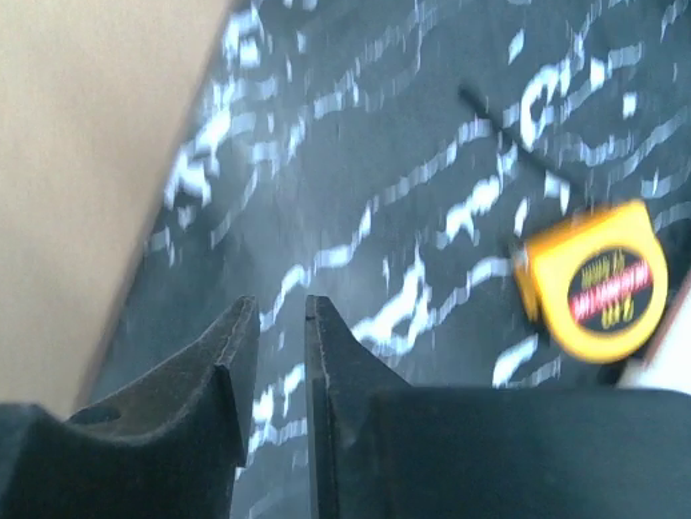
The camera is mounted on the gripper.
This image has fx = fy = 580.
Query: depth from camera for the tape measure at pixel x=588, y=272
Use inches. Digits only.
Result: 9.1
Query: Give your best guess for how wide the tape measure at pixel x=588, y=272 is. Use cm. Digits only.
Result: 5.9
